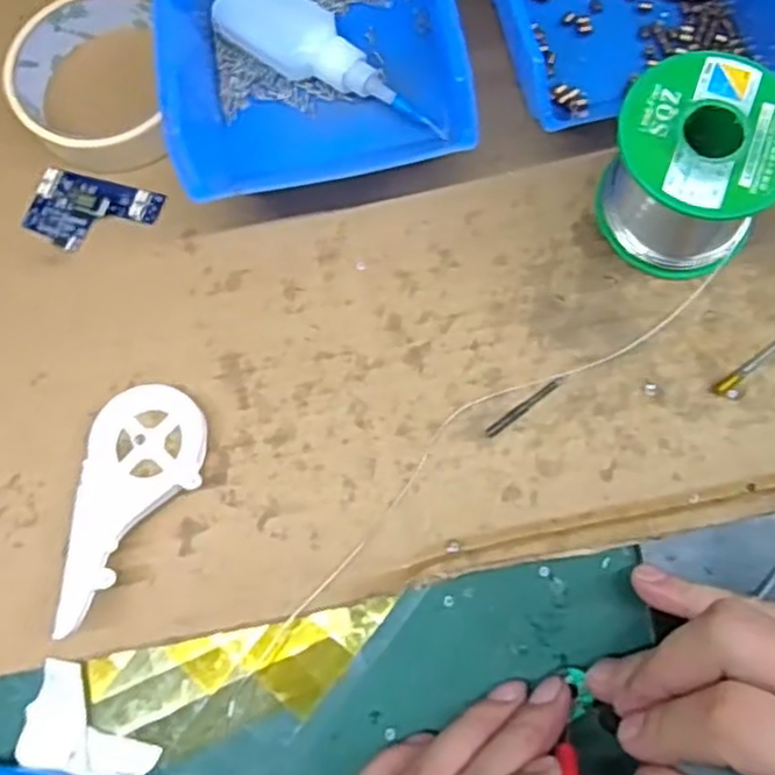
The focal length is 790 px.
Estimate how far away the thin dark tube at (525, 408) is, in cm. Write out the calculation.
Edges: (485, 436), (562, 378)
Physical span ≈ 4.0 cm
Span in pixels = √((562 − 485)² + (436 − 378)²) = 96 px
Depth = focal length × physical span ÷ span in pixels = 790 × 4.0 ÷ 96 = 32.9 cm
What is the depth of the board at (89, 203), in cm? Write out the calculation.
Edges: (35, 190), (158, 219)
Physical span ≈ 5.7 cm
Span in pixels = √((158 − 35)² + (219 − 190)²) = 126 px
Depth = focal length × physical span ÷ span in pixels = 790 × 5.7 ÷ 126 = 35.7 cm
